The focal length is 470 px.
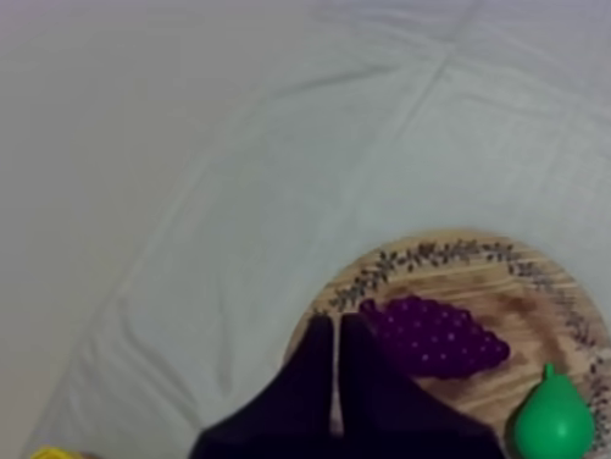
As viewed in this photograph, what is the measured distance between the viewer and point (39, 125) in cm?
40.5

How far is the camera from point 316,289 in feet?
1.564

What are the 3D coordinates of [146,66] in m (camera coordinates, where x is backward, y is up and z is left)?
(-0.468, 0.175, 0.172)

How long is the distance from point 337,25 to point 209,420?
517 mm

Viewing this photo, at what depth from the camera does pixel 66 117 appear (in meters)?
0.424

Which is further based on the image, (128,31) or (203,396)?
(203,396)

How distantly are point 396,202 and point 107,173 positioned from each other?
12.39 inches

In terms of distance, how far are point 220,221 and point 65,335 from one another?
24.4 cm

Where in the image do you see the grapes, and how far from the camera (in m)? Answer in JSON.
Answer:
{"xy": [438, 338], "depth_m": 0.376}

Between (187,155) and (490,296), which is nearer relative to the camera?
(490,296)

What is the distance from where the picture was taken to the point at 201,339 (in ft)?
1.627

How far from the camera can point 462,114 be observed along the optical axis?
49.6 cm

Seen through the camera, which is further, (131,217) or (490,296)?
(131,217)

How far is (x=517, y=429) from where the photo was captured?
337 millimetres

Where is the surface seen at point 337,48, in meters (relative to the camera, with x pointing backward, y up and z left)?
(-0.582, 0.236, -0.040)

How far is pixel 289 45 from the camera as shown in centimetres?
60.2

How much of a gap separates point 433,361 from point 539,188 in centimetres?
21.1

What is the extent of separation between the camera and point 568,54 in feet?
1.581
